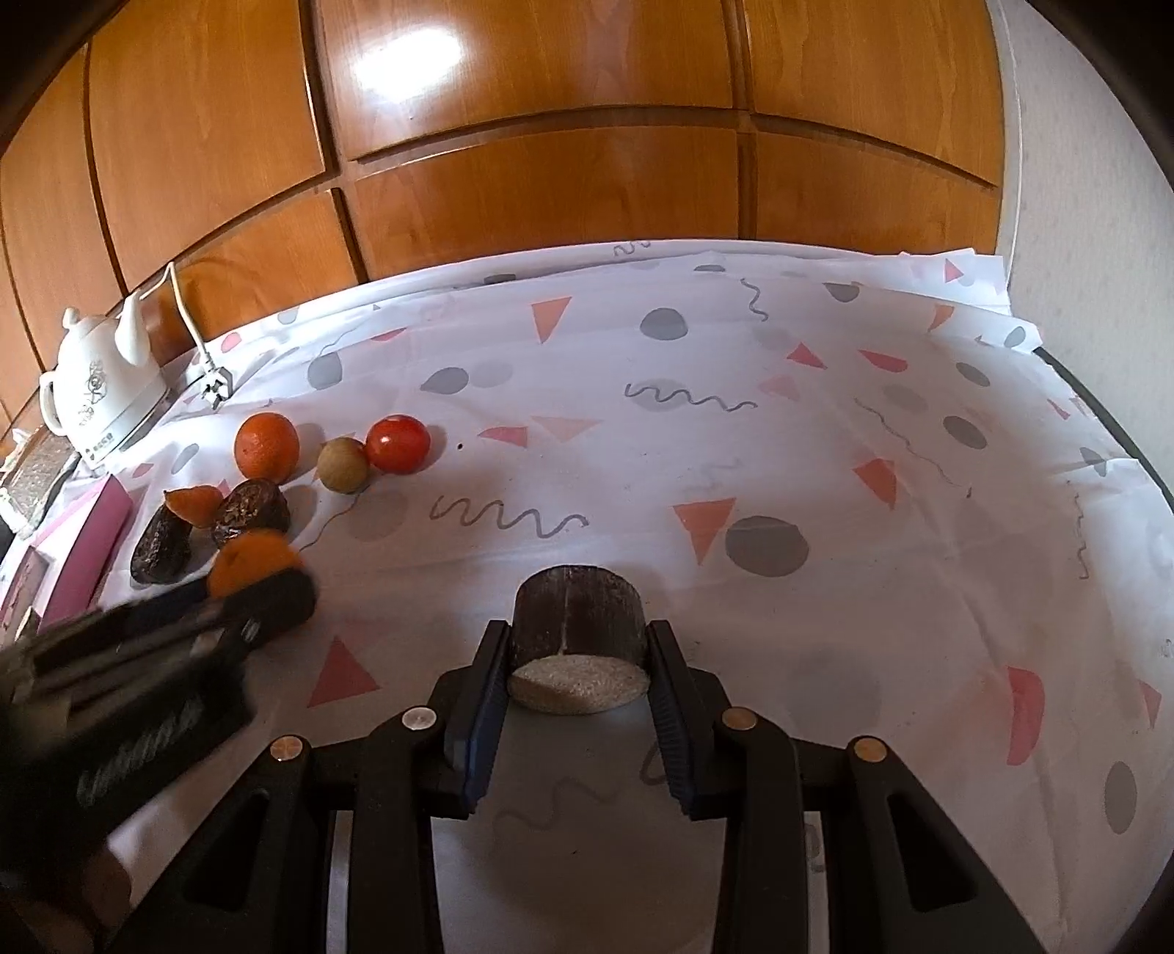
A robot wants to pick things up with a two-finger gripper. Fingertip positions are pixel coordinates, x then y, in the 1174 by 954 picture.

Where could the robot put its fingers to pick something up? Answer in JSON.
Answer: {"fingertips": [[306, 495], [450, 428]]}

